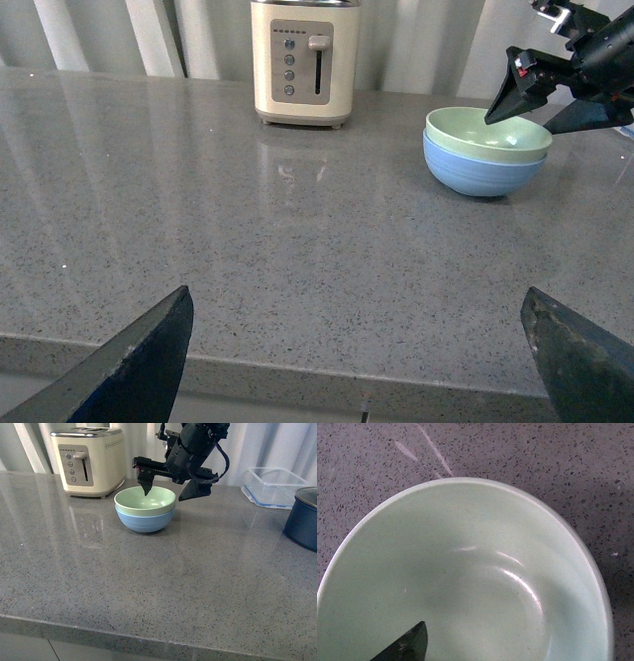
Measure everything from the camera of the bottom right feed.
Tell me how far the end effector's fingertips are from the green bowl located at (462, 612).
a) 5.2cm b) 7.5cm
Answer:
b)
